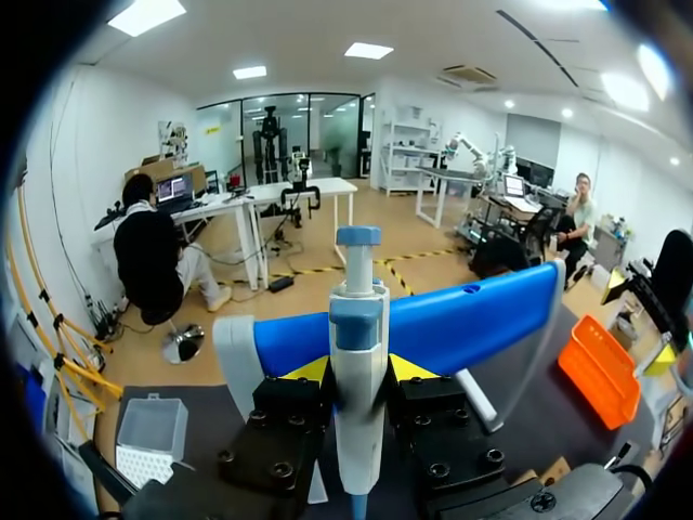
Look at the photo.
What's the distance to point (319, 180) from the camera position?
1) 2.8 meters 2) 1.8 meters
2
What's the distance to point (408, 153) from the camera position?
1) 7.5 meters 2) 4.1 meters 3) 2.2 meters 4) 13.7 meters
2
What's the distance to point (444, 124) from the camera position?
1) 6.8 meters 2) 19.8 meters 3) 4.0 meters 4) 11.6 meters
3
